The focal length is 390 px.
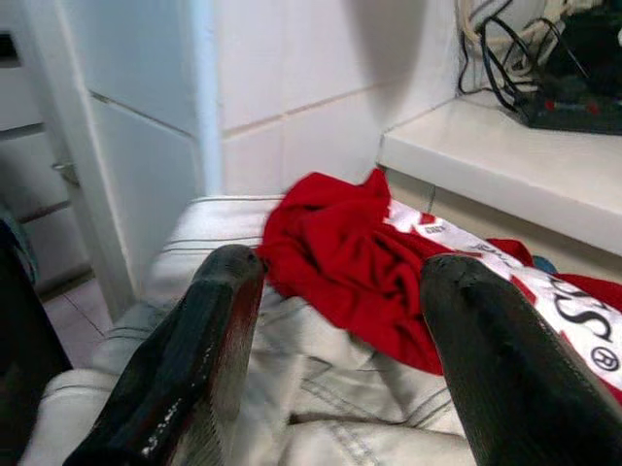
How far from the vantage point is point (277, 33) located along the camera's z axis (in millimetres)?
240

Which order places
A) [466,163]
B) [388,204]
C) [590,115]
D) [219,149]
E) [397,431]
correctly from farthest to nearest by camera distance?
[590,115] → [466,163] → [388,204] → [219,149] → [397,431]

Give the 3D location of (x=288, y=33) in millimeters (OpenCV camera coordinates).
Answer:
(-13, -124, 247)

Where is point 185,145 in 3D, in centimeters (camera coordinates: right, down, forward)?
(-7.8, -5.3, 24.8)

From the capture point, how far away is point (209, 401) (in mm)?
61

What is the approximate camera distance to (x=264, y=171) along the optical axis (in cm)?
28.8

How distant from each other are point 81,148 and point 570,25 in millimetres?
697

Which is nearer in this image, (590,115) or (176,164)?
(176,164)

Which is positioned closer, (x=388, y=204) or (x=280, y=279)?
(x=280, y=279)

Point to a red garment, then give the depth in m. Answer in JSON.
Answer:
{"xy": [361, 266], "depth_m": 0.232}

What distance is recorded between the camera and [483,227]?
1.308 feet

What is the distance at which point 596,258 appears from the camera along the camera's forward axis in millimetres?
343

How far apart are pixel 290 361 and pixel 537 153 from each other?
35.3 centimetres

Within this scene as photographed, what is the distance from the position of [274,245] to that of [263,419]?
108 millimetres

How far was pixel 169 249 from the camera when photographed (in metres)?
0.248

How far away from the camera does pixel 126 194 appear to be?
334mm

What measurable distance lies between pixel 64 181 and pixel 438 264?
36.8 cm

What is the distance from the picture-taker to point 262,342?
0.700 feet
